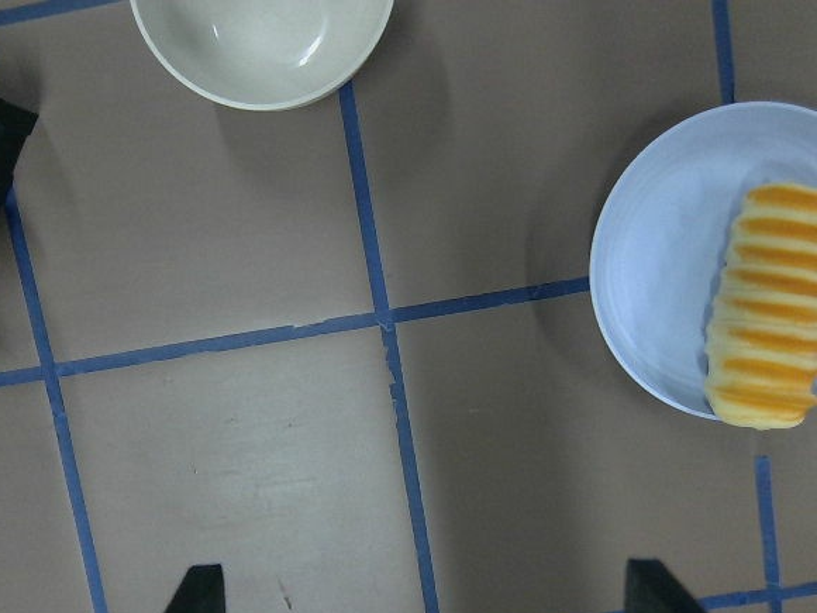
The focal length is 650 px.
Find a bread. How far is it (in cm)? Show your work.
Pixel: (762, 327)
Edge pixels: (760, 186), (760, 429)
Size in the image = 429 - 186 = 243 px
Real size ≈ 15.1 cm
Depth = focal length · real size / size in the image = 650 · 15.1 / 243 = 40.4 cm
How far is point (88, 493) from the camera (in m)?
0.474
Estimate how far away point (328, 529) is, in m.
0.470
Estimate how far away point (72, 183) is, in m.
0.448
